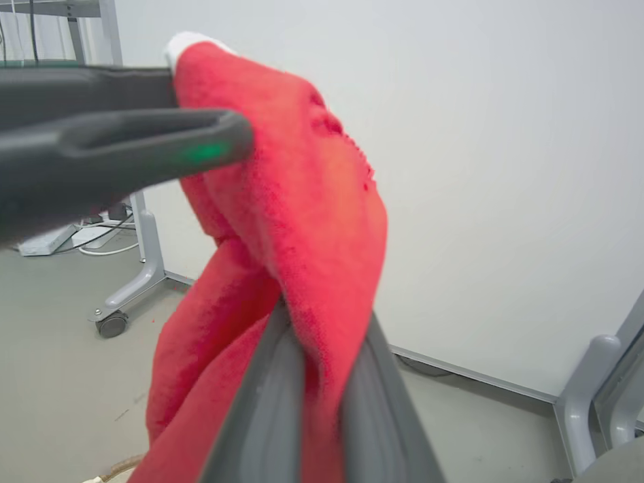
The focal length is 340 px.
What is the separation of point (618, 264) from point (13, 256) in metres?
1.508

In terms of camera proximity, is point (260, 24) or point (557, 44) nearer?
point (557, 44)

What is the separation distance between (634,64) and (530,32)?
128mm

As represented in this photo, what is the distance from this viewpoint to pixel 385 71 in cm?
48.3

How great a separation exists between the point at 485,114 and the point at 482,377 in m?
0.490

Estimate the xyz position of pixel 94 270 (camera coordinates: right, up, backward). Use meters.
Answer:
(-0.680, -0.086, -0.987)

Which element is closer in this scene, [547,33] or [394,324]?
[547,33]

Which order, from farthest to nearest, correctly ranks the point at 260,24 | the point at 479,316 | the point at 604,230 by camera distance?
the point at 479,316, the point at 260,24, the point at 604,230

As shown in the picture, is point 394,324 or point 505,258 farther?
point 394,324

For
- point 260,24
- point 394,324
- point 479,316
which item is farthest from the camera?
point 394,324

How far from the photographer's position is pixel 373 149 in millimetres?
537

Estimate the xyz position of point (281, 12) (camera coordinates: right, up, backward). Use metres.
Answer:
(-0.062, 0.351, -0.500)

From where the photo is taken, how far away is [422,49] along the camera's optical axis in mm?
452

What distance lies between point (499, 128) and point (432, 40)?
0.503 ft

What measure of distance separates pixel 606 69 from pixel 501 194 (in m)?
0.195

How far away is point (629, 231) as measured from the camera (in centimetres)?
44.9

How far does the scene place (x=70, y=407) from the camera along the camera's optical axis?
0.609 metres

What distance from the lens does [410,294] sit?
0.628 m

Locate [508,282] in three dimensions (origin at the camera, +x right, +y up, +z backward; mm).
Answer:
(310, -69, -547)

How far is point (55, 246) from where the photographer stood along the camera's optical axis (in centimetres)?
107.5

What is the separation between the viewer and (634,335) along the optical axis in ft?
1.665

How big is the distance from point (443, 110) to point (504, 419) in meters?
0.600

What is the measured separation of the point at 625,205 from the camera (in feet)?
1.438
